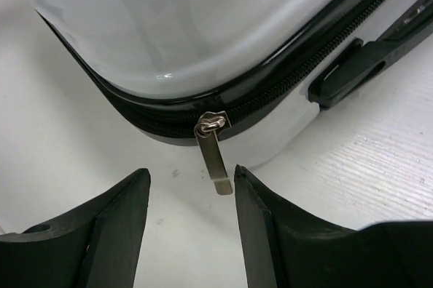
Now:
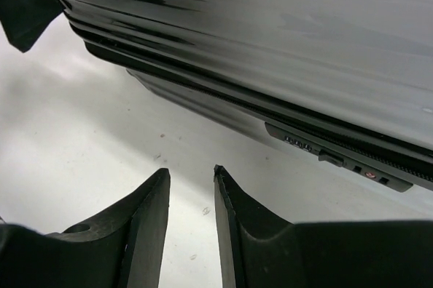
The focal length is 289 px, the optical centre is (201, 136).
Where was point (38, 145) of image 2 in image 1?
[11, 105]
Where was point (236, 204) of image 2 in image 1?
on the gripper
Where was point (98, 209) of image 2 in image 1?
[67, 170]
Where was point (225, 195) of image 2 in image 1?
on the gripper
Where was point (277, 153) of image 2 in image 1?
hidden
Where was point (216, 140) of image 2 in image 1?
hidden
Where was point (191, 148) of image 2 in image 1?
hidden
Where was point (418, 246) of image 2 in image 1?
on the gripper
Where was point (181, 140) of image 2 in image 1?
hidden
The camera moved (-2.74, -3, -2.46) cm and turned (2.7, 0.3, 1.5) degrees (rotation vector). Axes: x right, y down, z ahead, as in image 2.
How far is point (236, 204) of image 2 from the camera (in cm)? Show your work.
In image 1: it moves with the camera, so can't triangulate
Depth by eye ≈ 9.4 cm
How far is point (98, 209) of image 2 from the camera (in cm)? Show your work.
In image 1: (67, 170)
Lens distortion: small
Corrected for the turn = (67, 170) rotated by (-2.7, -0.3, -1.5) degrees = (65, 188)
Shift in x = 65 - 98 = -33 px
Pixels from centre = 65 - 201 = -136 px
Depth = (focal length * move right - pixels from centre * move ahead) / shift = (289 * (-2.74) - (-136) * (-2.46)) / (-33) = (-791.86 - 334.56) / (-33) = -1126.42 / (-33) = 34.1 cm
